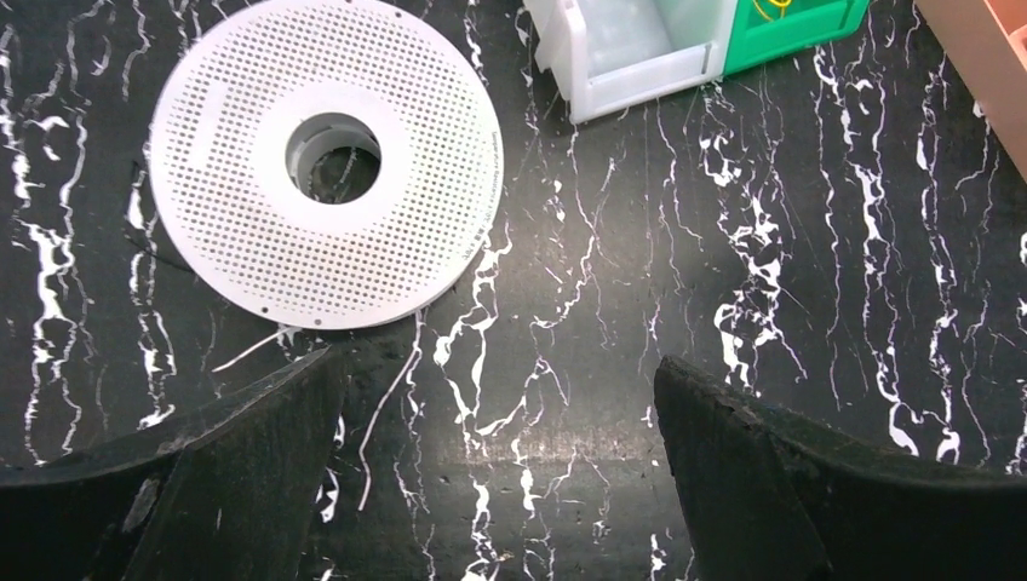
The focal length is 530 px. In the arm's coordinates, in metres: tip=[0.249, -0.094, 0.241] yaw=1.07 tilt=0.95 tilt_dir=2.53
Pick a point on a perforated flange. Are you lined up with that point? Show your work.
Perforated flange: at (337, 63)
Where the gripper would land if it went straight down: (451, 341)
Error right in the picture ≈ -0.072 m
Error up in the picture ≈ 0.163 m
Picture right, in the arm's axes = (cos(yaw), sin(yaw)) = (cos(1.07), sin(1.07)) = (0.480, 0.877)
Picture up, in the arm's axes = (-sin(yaw), cos(yaw)) = (-0.877, 0.480)
Move = error right × picture right + error up × picture up = -0.072 × (0.480, 0.877) + 0.163 × (-0.877, 0.480) = (-0.178, 0.015) m
Target = tip + move = (0.249, -0.094) + (-0.178, 0.015) = (0.071, -0.079) m
Distance to move = √((-0.178)² + 0.015²) = 0.179 m
Lined up (within 0.02 m)? 0.179 ≥ 0.02, so no
